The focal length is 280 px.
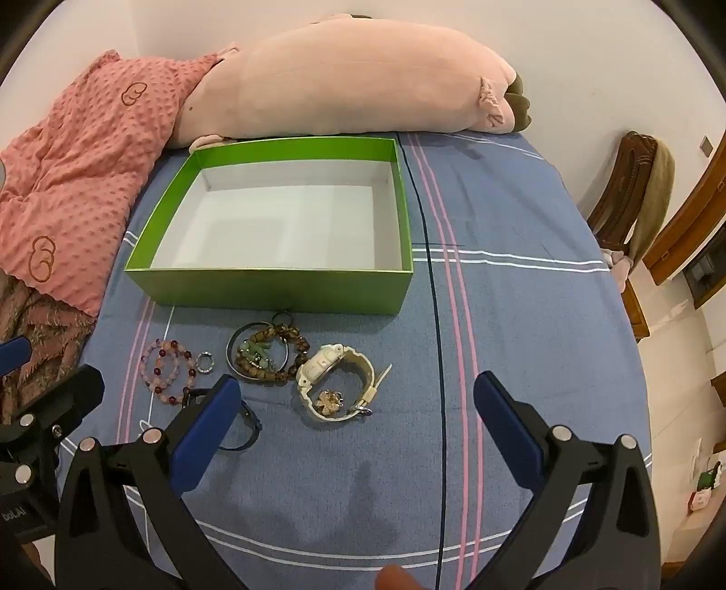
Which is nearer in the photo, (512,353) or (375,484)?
(375,484)

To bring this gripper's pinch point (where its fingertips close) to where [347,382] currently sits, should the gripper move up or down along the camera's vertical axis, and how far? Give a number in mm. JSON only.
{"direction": "down", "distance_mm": 40}

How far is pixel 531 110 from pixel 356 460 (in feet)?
2.991

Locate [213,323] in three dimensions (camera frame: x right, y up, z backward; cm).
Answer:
(-15.0, -2.9, -26.2)

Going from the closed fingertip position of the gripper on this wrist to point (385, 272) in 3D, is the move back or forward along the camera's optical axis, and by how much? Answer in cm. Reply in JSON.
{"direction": "forward", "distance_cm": 8.1}

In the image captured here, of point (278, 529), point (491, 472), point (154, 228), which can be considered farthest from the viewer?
point (154, 228)

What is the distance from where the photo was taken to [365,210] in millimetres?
341

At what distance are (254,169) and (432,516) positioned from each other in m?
0.450

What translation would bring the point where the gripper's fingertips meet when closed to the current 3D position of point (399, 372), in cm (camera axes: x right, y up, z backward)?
(3.5, -3.3, -11.7)

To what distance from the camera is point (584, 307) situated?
0.284 m

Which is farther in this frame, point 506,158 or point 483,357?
point 506,158

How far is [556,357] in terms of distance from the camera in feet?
0.827

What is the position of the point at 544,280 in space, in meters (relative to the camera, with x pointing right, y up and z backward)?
(0.238, 0.020, -0.302)

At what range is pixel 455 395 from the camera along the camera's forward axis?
0.236m

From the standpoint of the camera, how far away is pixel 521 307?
0.283 metres

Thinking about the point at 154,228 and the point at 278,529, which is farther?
the point at 154,228

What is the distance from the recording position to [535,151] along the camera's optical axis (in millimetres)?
479

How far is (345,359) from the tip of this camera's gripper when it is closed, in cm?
12.3

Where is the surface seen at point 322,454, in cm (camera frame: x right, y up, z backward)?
(-3.0, -13.4, -20.8)

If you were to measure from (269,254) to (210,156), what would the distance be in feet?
0.588

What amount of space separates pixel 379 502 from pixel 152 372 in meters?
0.257

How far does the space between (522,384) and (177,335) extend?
364 millimetres

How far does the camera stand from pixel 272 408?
225 mm

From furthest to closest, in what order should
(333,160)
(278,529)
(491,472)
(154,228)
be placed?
(333,160), (154,228), (491,472), (278,529)

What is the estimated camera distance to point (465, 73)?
0.328m

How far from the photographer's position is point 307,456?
20.6cm

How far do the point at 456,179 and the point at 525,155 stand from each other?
243 millimetres
